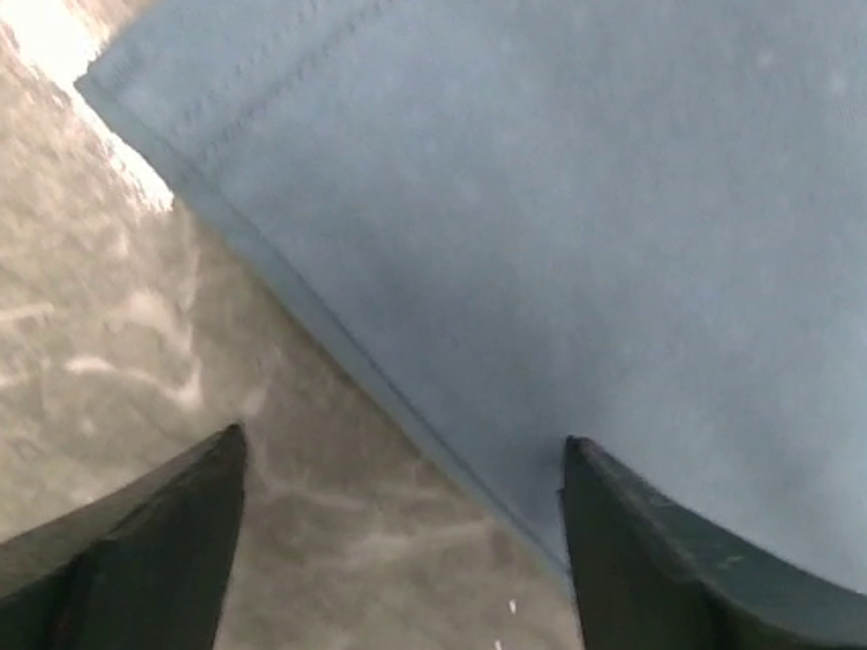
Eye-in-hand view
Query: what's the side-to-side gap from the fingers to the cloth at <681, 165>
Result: Right by 5.0 centimeters.
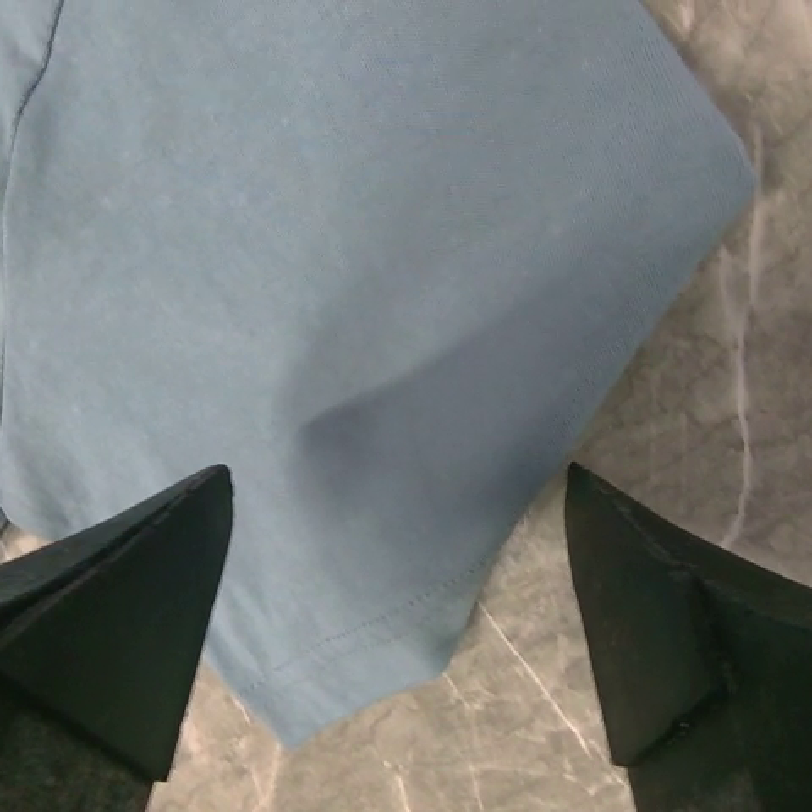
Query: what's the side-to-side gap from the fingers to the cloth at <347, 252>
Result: Left by 1.2 centimeters.
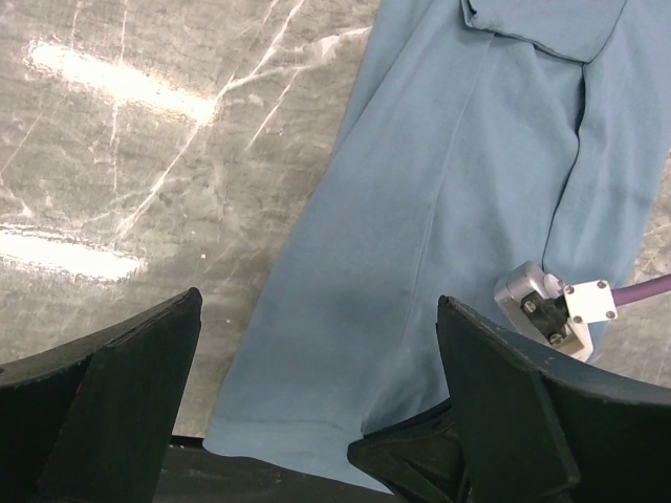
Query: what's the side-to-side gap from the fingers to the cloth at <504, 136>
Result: Right by 12.8 centimeters.
